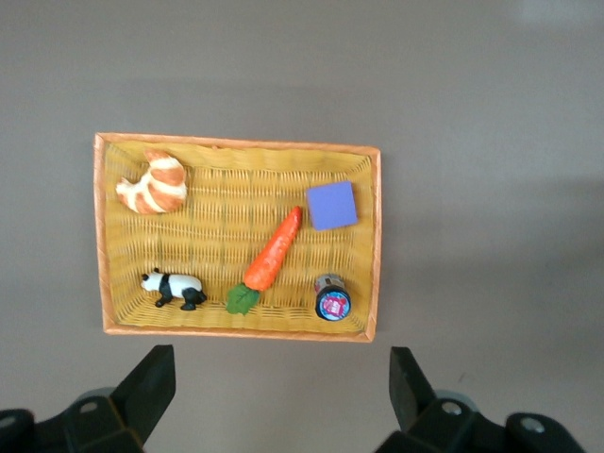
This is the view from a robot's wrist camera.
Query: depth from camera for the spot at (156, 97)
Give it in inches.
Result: The depth is 21.6 inches.
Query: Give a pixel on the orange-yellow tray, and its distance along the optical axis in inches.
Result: (369, 255), 20.9 inches
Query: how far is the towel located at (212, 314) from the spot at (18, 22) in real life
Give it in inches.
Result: This photo doesn't show any towel.
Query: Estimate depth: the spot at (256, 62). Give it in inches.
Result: Close to 21.6 inches.
